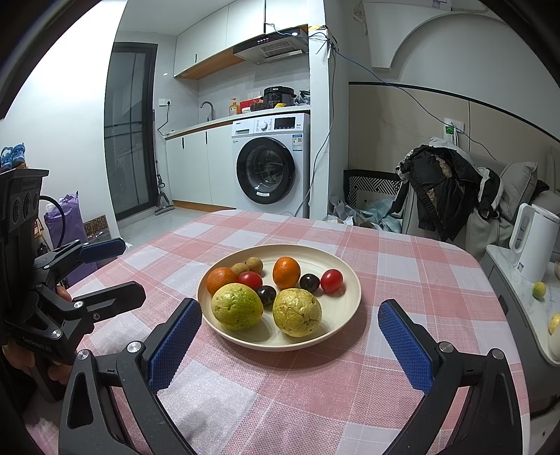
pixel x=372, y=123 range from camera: 1.491m
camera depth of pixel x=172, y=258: 0.364m
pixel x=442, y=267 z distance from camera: 0.309m
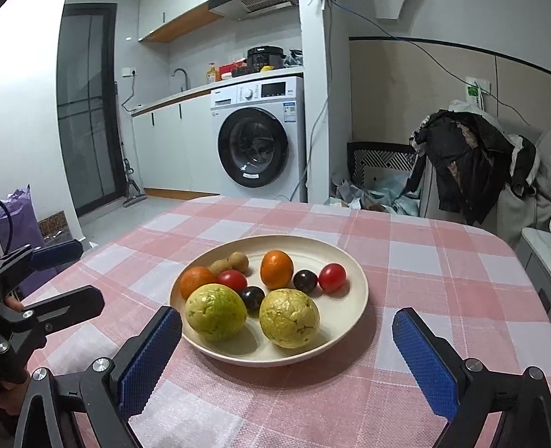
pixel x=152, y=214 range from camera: 1.972m
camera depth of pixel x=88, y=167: 1.943m
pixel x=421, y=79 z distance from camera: 1.324m
